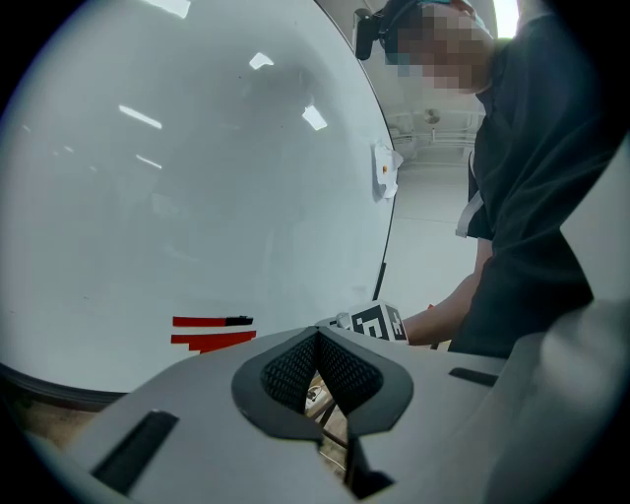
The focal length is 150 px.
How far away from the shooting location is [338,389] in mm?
72

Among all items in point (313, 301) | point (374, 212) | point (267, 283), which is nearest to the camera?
point (267, 283)

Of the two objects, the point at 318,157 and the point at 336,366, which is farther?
the point at 318,157

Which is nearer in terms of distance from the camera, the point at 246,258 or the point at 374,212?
the point at 246,258

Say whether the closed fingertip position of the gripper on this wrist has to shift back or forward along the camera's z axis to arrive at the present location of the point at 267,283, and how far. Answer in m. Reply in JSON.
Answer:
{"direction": "forward", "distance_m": 0.082}

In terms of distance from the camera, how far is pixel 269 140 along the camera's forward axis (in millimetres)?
154

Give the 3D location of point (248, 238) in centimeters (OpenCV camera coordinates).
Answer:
(-7.6, -1.6, 16.2)

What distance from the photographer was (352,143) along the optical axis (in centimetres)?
30.5

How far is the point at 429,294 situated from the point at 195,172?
2241 millimetres

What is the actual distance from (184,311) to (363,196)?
0.440m

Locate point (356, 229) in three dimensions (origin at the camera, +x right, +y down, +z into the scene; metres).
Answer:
(0.111, -0.062, 0.385)

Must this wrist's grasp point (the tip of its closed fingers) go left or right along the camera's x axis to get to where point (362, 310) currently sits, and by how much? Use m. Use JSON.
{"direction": "right", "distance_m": 0.061}

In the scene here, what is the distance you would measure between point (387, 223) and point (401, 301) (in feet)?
5.214

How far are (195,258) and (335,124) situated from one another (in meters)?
0.331

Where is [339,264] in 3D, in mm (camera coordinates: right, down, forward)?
(55, 26, 339)

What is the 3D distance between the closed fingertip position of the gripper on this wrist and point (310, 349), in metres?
0.025

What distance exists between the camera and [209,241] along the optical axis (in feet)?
0.419

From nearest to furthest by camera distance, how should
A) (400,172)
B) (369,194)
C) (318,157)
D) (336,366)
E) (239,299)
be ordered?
(336,366), (239,299), (318,157), (369,194), (400,172)

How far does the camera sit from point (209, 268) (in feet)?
0.430

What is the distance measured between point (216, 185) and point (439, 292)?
7.369 feet

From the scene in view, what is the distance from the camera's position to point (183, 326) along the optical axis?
11.1cm

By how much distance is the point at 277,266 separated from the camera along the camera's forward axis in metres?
0.201

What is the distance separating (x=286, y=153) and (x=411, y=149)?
2556 mm

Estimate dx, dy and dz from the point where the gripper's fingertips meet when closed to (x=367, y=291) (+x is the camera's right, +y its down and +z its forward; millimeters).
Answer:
(203, 104, 460)

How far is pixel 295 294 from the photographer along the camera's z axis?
23.9 centimetres

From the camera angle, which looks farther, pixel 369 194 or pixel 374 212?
pixel 374 212

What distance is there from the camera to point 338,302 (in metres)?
0.369
